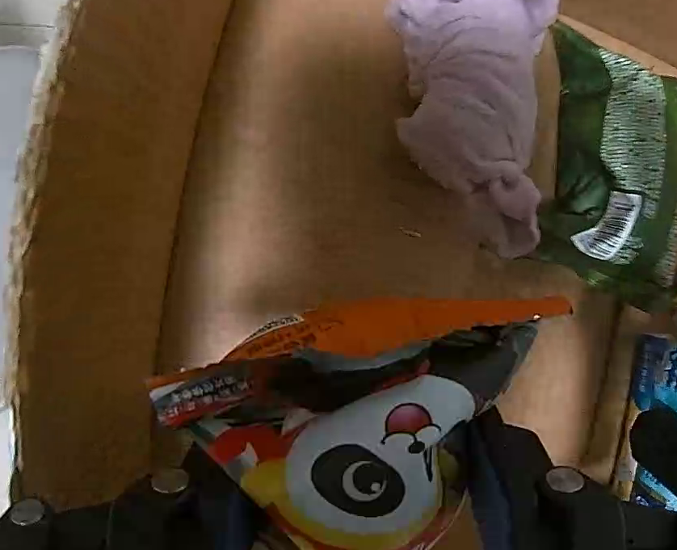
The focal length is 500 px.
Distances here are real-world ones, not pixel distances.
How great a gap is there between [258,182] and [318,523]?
140 millimetres

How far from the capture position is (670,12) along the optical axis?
0.163 meters

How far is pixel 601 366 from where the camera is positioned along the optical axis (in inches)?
8.39

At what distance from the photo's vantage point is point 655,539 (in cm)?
6.1

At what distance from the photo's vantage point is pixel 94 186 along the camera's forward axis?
0.107m

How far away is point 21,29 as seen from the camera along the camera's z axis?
0.855 meters

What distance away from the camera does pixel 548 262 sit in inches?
8.09

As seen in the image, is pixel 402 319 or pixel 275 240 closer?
pixel 402 319

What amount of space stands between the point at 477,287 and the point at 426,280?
0.023m

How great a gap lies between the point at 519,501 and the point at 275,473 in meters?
0.041

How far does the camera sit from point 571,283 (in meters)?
0.207

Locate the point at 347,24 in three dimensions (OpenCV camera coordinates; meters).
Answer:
(0.003, -0.103, 0.186)

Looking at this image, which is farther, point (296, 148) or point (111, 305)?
point (296, 148)

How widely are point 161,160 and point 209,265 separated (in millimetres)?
51

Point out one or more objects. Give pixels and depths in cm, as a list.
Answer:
- crumpled lilac cloth [479,84]: 14.8 cm
- cardboard box [164,45]: 12.6 cm

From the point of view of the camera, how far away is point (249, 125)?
186 mm

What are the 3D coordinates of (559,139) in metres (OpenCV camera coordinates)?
(0.093, -0.057, 0.188)

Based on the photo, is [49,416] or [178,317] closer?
[49,416]
